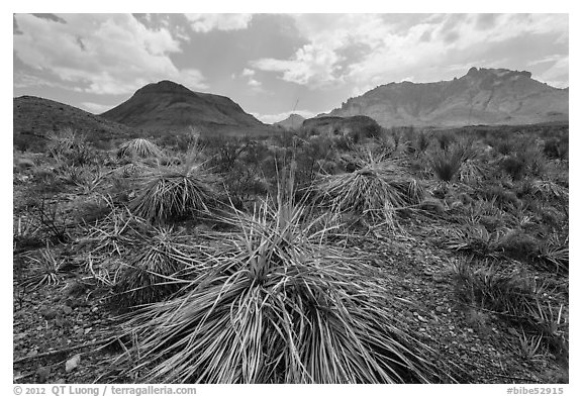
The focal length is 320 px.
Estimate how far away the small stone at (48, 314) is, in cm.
248.2
